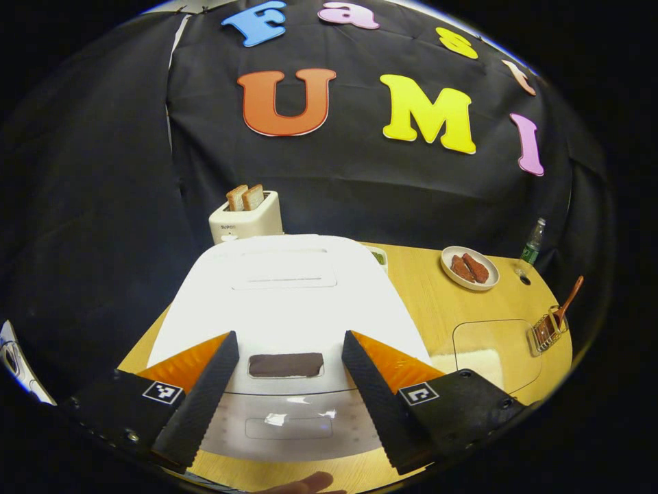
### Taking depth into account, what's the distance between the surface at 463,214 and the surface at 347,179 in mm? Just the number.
442

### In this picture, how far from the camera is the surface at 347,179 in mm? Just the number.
648

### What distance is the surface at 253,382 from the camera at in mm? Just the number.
121

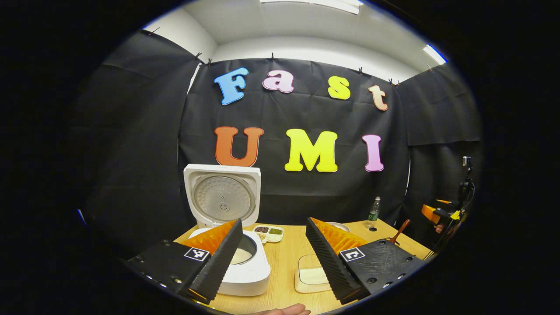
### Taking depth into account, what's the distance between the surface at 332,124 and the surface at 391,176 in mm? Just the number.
661

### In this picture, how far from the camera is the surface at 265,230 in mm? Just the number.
645

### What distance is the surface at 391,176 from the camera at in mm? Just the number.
810

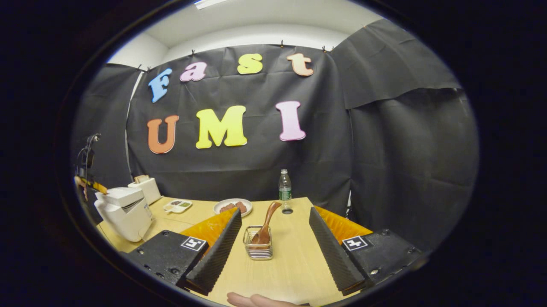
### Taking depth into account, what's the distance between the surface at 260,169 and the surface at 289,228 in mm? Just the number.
475

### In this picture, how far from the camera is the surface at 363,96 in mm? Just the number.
663

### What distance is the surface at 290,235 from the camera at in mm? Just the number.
419

